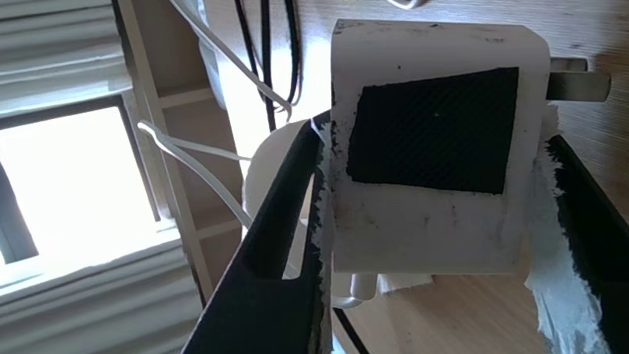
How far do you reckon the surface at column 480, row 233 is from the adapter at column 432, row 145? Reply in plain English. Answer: Between the surface at column 480, row 233 and the adapter at column 432, row 145, the distance is 25 mm.
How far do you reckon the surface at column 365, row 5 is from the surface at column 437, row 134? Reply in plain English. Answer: Between the surface at column 365, row 5 and the surface at column 437, row 134, the distance is 142 mm.
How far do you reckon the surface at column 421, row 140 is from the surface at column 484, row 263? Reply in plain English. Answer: Between the surface at column 421, row 140 and the surface at column 484, row 263, the distance is 36 mm.
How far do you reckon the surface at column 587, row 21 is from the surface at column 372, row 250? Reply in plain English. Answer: Between the surface at column 587, row 21 and the surface at column 372, row 250, the distance is 82 mm.
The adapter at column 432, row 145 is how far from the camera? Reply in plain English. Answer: The camera's distance to the adapter at column 432, row 145 comes out to 109 mm.
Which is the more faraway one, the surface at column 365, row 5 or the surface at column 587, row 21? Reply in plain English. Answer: Of the pair the surface at column 365, row 5 and the surface at column 587, row 21, the one farther out is the surface at column 365, row 5.
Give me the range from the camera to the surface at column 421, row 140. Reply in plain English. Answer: The z-distance from the camera to the surface at column 421, row 140 is 110 mm.
